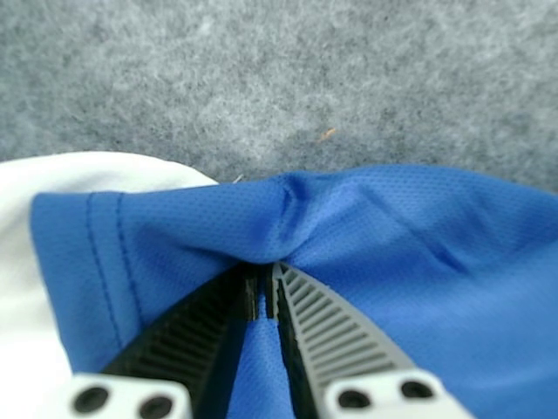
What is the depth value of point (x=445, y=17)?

91 millimeters

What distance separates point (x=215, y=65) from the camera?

95 millimeters

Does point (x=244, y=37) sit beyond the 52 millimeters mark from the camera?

yes

